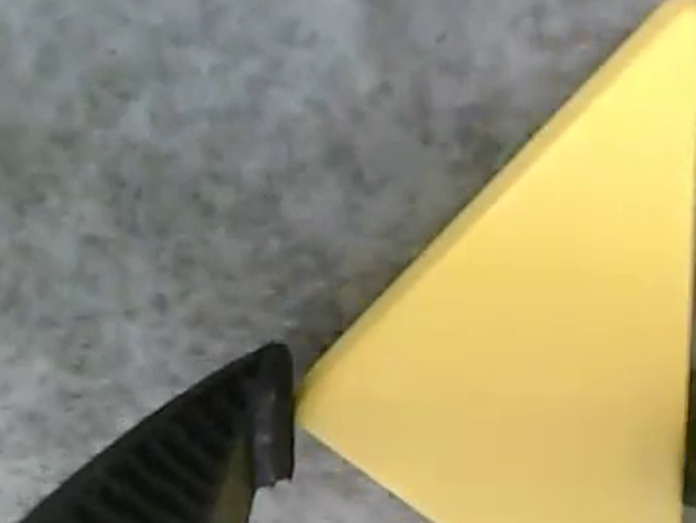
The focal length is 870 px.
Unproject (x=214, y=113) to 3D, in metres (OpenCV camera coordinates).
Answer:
(-0.016, -0.018, 0.104)

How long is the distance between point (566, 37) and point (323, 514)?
7.5 centimetres

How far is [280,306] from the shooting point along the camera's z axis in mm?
114

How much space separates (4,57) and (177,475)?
0.053 metres

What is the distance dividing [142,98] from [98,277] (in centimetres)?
2.6

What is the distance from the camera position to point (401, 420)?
112mm

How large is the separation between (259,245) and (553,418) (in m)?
0.042

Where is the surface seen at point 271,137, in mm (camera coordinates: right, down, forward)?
(-9, -15, 104)

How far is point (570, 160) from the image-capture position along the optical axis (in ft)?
0.312

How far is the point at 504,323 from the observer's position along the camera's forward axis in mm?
104

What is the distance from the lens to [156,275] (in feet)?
0.376

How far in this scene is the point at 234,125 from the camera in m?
0.104

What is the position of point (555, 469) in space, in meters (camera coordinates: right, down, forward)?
(0.026, 0.026, 0.112)

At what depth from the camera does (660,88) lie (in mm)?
91

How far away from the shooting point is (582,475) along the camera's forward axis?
0.112 meters

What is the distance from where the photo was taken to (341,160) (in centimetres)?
10.4

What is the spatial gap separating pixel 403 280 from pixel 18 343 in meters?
0.055
